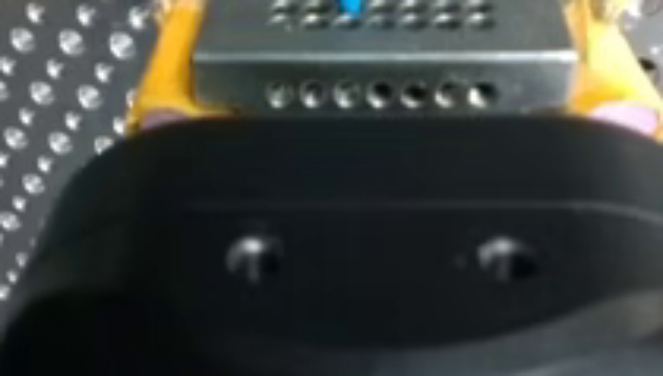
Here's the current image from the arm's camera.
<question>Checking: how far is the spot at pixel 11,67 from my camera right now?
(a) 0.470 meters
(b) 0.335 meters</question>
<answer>(b) 0.335 meters</answer>
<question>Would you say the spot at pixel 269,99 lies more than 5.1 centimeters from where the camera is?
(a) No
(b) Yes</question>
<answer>(b) Yes</answer>
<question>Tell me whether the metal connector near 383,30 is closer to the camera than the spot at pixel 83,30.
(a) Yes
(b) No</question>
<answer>(a) Yes</answer>
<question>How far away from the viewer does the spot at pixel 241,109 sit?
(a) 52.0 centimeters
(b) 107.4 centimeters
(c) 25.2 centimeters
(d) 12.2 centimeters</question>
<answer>(d) 12.2 centimeters</answer>
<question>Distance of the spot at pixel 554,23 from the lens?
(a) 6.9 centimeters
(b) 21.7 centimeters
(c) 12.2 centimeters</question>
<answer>(c) 12.2 centimeters</answer>
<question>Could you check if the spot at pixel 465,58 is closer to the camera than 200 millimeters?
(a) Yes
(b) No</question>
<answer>(a) Yes</answer>
